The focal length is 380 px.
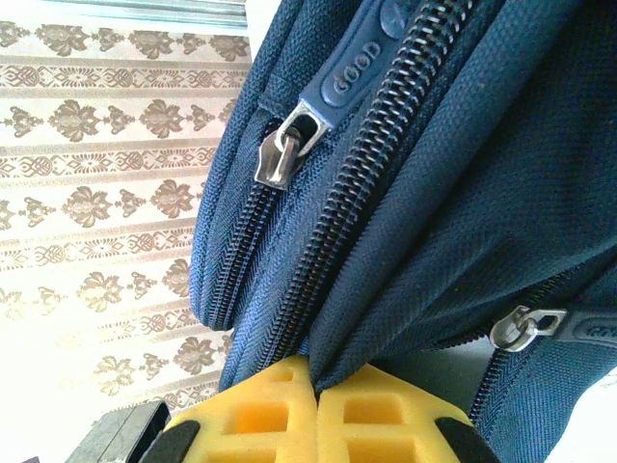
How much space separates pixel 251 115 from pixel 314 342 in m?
0.06

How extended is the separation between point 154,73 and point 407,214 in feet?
2.32

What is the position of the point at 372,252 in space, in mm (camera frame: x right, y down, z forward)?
(11, 4, 69)

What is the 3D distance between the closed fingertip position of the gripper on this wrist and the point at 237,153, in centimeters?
5.9

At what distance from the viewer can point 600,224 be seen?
6.6cm

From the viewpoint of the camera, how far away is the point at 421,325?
83 mm

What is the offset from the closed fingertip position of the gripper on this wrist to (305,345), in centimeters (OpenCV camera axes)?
(-0.3, -1.0, -0.8)

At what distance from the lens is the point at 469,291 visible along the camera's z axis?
0.07 metres

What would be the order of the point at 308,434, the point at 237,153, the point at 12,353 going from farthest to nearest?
the point at 12,353, the point at 237,153, the point at 308,434

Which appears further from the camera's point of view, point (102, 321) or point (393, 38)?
point (102, 321)

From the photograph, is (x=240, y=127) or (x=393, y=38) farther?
(x=240, y=127)

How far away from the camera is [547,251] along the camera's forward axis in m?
0.07

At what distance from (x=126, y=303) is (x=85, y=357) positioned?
0.10m

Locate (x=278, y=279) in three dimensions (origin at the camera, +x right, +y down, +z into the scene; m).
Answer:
(-0.007, 0.010, 0.082)

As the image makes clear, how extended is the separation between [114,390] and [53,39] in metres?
0.57

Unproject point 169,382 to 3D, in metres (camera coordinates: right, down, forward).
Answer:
(-0.245, 0.260, 0.644)

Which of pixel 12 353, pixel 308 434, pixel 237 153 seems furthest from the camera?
pixel 12 353

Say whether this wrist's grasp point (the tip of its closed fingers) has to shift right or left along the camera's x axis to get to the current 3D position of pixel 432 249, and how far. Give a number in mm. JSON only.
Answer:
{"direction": "right", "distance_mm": 20}

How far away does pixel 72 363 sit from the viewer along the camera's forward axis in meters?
0.59

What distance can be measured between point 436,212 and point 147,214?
2.122 ft

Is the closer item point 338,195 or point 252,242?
point 338,195

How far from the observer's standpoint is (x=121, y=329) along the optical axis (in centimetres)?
61.8

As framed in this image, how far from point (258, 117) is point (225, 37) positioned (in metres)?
0.71

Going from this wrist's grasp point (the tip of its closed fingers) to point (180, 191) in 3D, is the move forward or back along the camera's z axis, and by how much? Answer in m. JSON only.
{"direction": "forward", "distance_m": 0.569}

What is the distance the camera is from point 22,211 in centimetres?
56.9

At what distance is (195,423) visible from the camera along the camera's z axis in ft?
0.20

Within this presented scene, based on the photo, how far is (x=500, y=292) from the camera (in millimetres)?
73
